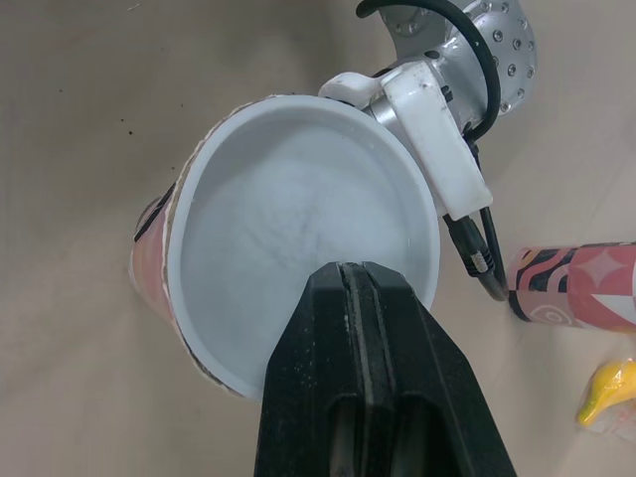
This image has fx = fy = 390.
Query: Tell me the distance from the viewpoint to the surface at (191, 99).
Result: approx. 0.205 m
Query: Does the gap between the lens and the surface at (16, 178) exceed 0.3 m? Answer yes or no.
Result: no
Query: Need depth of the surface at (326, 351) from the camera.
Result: approx. 0.063 m
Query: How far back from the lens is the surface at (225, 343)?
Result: approx. 0.089 m
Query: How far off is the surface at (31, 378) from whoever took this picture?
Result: approx. 0.169 m
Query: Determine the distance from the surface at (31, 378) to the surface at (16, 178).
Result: approx. 0.087 m
